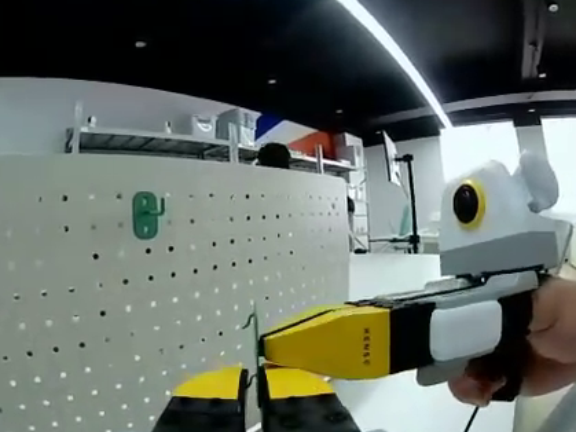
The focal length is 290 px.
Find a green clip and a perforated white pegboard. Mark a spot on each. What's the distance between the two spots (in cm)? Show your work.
Green clip: at (149, 209), depth: about 26.3 cm
Perforated white pegboard: at (26, 333), depth: about 18.1 cm
Offset across the image: about 14.1 cm
Depth offset = 26.3 - 18.1 = 8.2 cm
Straight-line distance = sqrt(offset across the image^2 + depth offset^2) = sqrt(14.1^2 + 8.2^2) = 16.3 cm
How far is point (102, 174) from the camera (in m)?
0.232
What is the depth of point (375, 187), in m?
4.905
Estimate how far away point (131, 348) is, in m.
0.247
